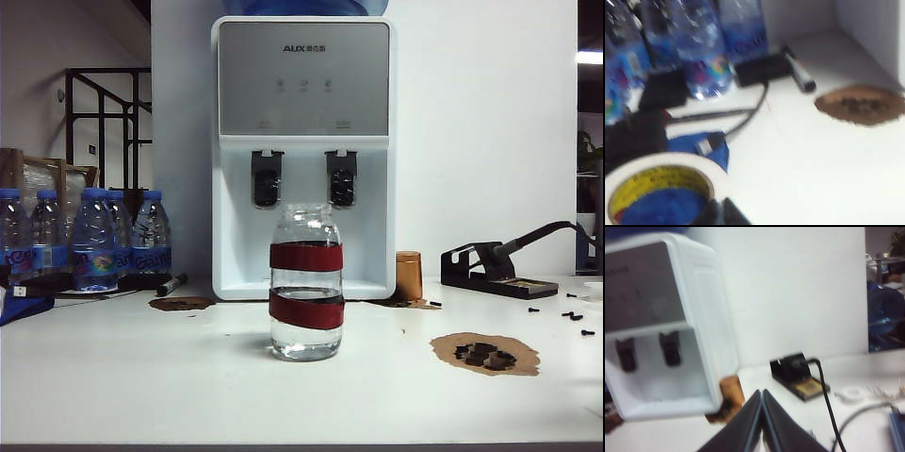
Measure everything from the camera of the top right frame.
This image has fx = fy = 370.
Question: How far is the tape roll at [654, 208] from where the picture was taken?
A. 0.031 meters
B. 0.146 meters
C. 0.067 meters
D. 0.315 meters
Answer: D. 0.315 meters

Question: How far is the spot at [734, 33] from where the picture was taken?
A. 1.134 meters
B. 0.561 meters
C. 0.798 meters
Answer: B. 0.561 meters

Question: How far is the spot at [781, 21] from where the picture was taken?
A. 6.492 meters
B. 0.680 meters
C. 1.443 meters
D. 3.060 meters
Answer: B. 0.680 meters

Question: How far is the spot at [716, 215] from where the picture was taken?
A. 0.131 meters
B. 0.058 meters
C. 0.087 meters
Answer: C. 0.087 meters

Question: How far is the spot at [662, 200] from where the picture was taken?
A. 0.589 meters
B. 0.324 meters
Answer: B. 0.324 meters

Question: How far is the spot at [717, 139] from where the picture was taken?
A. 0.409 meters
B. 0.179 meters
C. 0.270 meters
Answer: A. 0.409 meters

